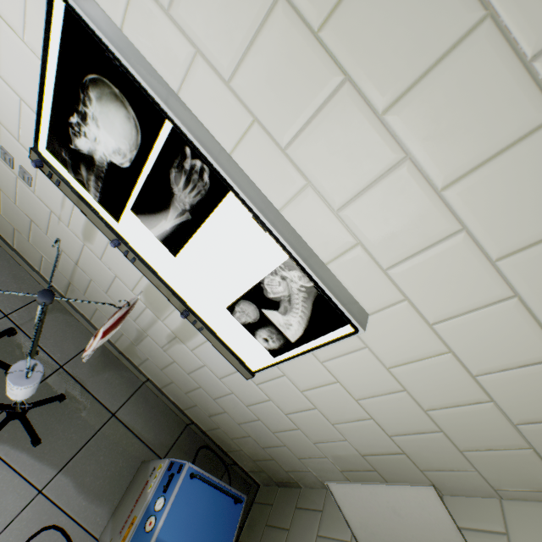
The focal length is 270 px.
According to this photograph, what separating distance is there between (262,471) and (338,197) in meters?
2.22

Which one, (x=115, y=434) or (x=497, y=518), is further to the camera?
(x=115, y=434)

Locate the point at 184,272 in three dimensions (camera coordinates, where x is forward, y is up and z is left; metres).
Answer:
(1.16, -0.01, 0.37)

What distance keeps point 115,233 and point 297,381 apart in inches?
43.7

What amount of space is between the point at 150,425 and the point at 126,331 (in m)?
0.79

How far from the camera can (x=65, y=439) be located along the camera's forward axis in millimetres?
1753

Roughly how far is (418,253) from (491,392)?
0.59 meters

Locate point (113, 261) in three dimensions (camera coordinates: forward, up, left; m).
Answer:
(1.53, 0.05, 0.89)

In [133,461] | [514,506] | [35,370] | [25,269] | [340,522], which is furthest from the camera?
[25,269]

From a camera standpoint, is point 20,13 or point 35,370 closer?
point 35,370

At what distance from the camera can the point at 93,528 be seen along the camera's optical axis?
1648 millimetres

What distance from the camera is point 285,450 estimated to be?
179cm

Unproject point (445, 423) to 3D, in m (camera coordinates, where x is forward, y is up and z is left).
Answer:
(1.10, -0.62, -0.71)

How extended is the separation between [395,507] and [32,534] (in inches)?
75.7

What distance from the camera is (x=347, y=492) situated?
47.1 inches

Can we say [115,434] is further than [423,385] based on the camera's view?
Yes

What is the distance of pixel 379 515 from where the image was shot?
1115 millimetres

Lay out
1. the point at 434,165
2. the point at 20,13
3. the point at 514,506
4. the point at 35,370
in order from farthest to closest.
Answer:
the point at 514,506 → the point at 20,13 → the point at 434,165 → the point at 35,370

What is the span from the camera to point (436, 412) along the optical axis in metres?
1.09

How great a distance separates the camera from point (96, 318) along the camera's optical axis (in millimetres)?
1988

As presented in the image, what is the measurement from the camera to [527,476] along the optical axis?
1.06m

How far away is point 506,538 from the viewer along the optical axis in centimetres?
108

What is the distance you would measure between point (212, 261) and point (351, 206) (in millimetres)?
547
